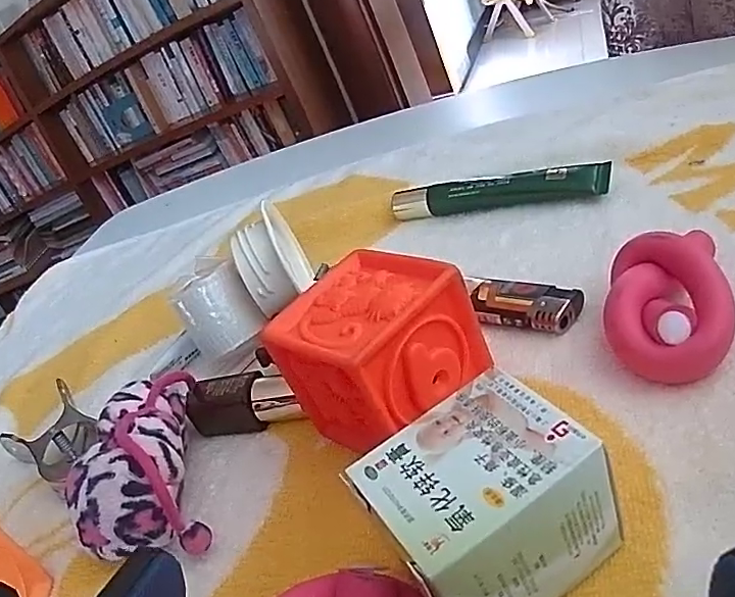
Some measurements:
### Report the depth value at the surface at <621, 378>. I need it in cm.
Along the camera's viewing axis, the surface at <621, 378> is 20.1 centimeters out.

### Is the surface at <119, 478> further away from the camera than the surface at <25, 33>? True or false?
false

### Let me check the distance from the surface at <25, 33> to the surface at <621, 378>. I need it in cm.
The direct distance between the surface at <25, 33> and the surface at <621, 378> works out to 190.3 centimeters.

